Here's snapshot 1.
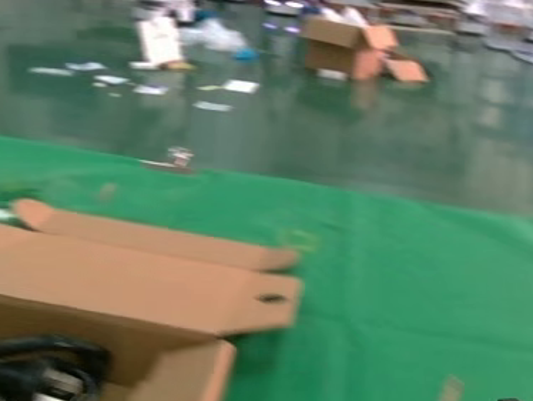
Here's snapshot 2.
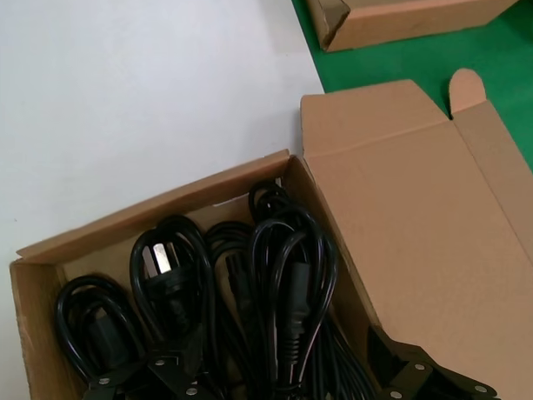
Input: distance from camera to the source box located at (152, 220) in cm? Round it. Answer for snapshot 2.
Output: I'd estimate 23 centimetres.
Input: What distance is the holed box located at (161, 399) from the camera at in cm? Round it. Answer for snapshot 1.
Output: Depth: 34 centimetres.
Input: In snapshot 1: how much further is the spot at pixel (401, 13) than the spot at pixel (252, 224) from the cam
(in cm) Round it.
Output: Roughly 450 centimetres farther from the camera.
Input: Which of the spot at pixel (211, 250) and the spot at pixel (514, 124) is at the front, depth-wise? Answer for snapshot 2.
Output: That's the spot at pixel (211, 250).
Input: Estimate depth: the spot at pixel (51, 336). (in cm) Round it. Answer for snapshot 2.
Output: 21 centimetres, roughly.
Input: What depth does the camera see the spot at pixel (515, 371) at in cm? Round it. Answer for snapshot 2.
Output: Looks like 23 centimetres.
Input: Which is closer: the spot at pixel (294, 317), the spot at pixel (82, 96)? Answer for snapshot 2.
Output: The spot at pixel (294, 317) sits closer.
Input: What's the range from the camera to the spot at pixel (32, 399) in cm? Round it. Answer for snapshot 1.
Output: Approximately 36 centimetres.
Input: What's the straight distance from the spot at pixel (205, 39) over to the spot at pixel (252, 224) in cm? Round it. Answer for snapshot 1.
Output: My estimate is 408 centimetres.
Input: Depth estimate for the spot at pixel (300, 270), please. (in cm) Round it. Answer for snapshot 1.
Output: Somewhere near 56 centimetres.
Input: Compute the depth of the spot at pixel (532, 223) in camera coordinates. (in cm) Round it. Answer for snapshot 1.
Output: That's 69 centimetres.
